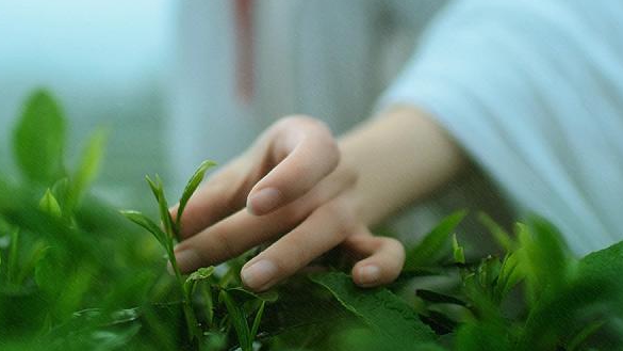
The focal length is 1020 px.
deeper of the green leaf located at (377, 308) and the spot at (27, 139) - The spot at (27, 139)
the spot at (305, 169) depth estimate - 73.5 centimeters
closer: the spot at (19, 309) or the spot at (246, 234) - The spot at (19, 309)
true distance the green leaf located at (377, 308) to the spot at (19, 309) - 19.3 centimeters
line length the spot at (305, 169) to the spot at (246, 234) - 6.3 centimeters
